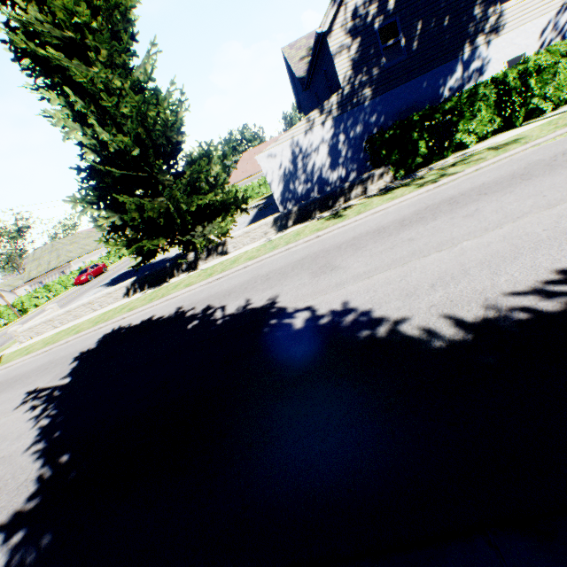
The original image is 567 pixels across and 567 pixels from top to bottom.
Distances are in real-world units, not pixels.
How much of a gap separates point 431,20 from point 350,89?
13.7ft

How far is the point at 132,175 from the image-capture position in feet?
37.6

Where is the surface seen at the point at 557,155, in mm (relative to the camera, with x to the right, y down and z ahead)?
(6804, -3177, 7035)

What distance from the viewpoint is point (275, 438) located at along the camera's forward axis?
313cm

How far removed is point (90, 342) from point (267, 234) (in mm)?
7876

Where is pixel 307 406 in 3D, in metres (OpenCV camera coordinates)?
(0.29, 1.45, 3.34)

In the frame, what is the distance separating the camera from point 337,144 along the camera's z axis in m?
14.4

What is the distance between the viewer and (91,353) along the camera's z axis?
28.7ft

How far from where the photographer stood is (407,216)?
7.67m

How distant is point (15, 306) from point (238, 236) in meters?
31.8

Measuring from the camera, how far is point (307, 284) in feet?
21.1

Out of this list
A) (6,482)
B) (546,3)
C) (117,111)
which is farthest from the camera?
(546,3)

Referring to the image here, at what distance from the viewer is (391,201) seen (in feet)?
30.5

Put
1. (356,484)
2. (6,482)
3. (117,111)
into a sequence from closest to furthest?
(356,484), (6,482), (117,111)

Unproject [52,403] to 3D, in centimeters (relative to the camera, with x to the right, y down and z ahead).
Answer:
(-533, 277, 655)

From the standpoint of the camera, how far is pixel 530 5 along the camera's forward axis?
481 inches

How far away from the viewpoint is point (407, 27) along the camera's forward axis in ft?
41.2

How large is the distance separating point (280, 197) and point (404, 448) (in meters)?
14.4

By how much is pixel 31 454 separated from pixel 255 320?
14.9 feet

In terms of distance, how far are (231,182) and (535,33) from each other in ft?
155

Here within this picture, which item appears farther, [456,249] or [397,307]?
[456,249]

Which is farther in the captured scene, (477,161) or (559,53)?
(559,53)
